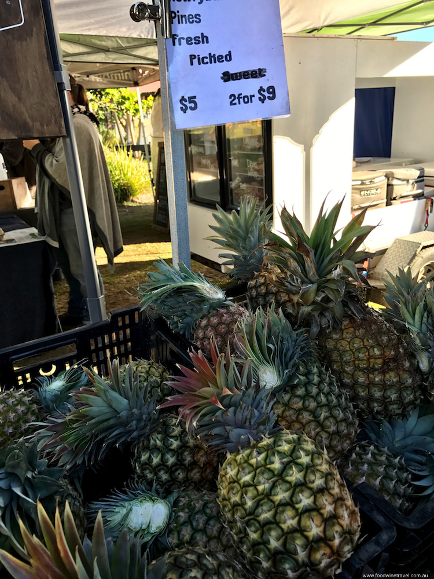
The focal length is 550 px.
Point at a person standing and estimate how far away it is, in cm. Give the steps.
Position in the image: (62, 203)
Edge pixels: (69, 74), (80, 323)
Apparent size = √((80 - 69)² + (323 - 74)²) = 249 px
Physical size ≈ 165.3 cm
Depth = focal length × physical size / apparent size = 550 × 165.3 / 249 = 365.1 cm
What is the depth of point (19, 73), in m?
2.007
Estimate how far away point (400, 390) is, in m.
1.654
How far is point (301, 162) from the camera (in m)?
4.001
